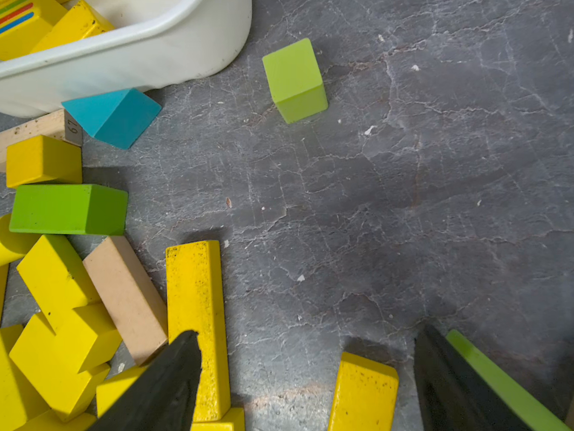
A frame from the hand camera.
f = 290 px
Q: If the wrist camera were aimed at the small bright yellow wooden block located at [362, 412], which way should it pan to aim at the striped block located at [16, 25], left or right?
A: Left.
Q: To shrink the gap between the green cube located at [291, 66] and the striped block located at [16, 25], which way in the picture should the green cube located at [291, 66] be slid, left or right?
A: Left.
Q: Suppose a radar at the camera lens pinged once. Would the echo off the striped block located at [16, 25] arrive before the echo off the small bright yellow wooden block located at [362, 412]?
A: No.
